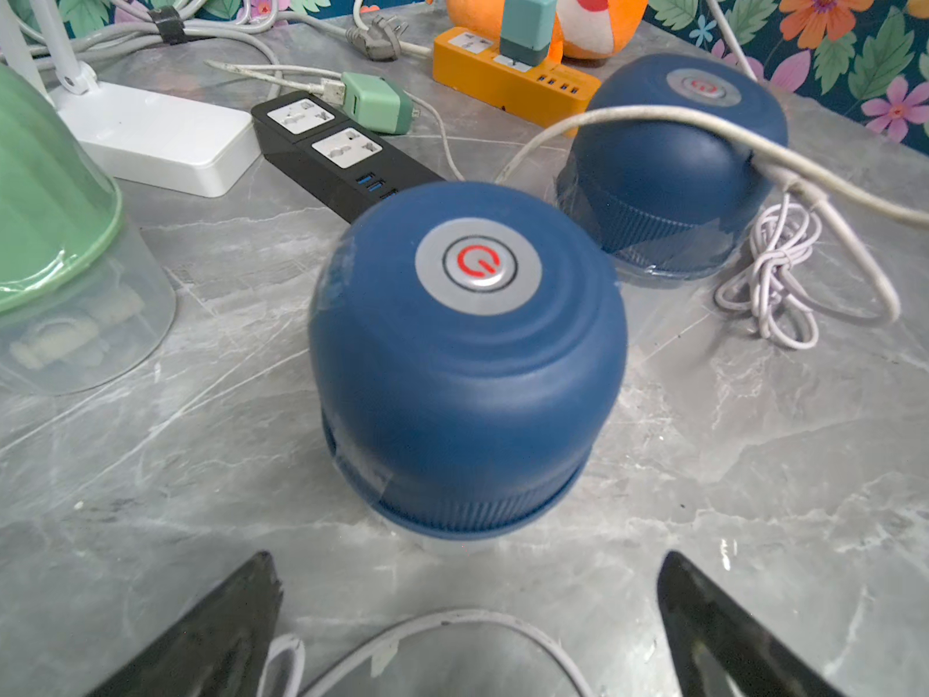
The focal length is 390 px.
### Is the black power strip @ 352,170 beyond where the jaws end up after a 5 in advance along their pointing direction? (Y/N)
Y

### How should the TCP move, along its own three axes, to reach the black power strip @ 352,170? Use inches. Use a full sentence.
The hand-frame displacement from the fingertips to the black power strip @ 352,170 is 3.0 in to the left, 2.8 in up and 8.0 in forward.

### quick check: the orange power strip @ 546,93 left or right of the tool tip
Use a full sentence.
Relative to the gripper, the orange power strip @ 546,93 is on the right.

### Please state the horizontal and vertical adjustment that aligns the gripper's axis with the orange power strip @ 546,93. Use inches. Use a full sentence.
To line the gripper up with the orange power strip @ 546,93 in its own frame, it should move 2.5 in to the right and 4.8 in up.

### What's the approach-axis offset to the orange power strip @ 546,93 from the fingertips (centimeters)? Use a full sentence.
The orange power strip @ 546,93 lies ahead of the gripper tips, along the gripper axis, by 33.6 cm.

